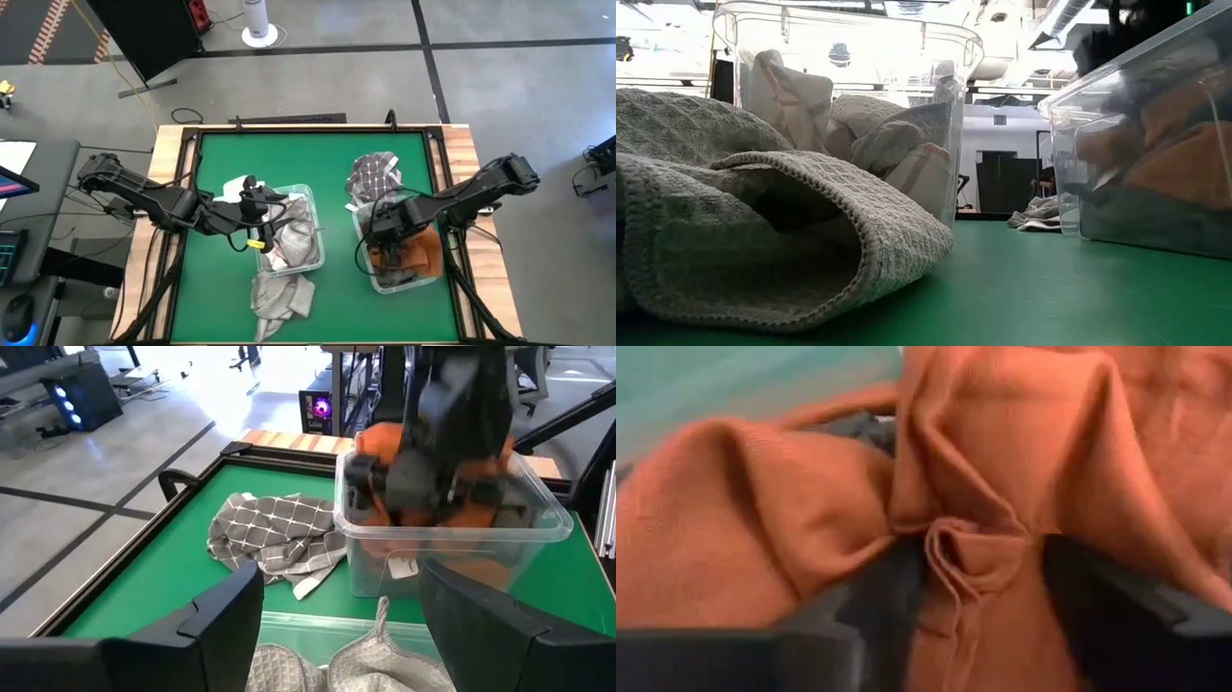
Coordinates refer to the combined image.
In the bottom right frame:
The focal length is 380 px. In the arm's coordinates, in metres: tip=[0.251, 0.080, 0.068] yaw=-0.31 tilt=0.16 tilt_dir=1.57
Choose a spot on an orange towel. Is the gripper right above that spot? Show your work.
Orange towel: pixel (1009, 460)
Spot straight below the gripper: (991, 547)
Gap right in the image: about 0.003 m
Gap up in the image: about 0.026 m
Image right, in the arm's axes = (cos(yaw), sin(yaw)) = (cos(-0.31), sin(-0.31)) = (0.952, -0.305)
Image up, in the arm's axes = (-sin(yaw), cos(yaw)) = (0.305, 0.952)
Move = gap right * image right + gap up * image up = 0.003 * (0.952, -0.305) + 0.026 * (0.305, 0.952) = (0.011, 0.024) m
Target = tip + move = (0.251, 0.080) + (0.011, 0.024) = (0.262, 0.104) m
Length of the move = sqrt(0.011^2 + 0.024^2) = 0.026 m
Lined up (within 0.02 m)? 0.026 >= 0.02, so no
